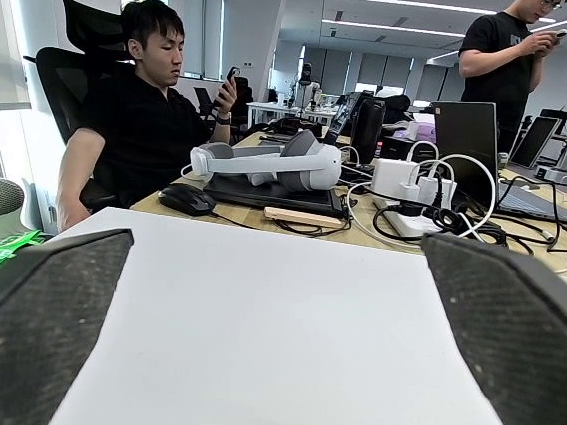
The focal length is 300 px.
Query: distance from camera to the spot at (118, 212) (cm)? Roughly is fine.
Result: 47 cm.
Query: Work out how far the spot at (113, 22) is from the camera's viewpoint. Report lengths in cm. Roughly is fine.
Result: 100 cm.
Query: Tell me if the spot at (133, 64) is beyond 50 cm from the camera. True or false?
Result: True.
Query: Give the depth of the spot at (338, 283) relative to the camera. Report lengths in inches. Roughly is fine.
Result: 14 in.
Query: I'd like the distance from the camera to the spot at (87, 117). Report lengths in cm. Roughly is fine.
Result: 92 cm.
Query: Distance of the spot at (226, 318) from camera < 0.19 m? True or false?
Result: False.
